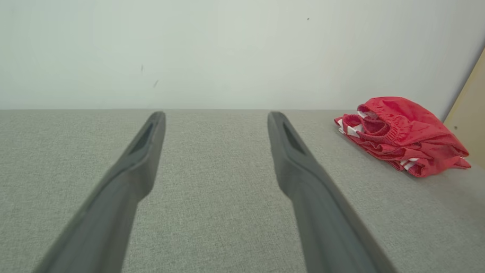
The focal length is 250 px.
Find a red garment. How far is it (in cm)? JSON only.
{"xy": [398, 133], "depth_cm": 39.5}
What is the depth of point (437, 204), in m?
0.352
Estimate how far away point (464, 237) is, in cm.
30.8
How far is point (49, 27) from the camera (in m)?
0.472
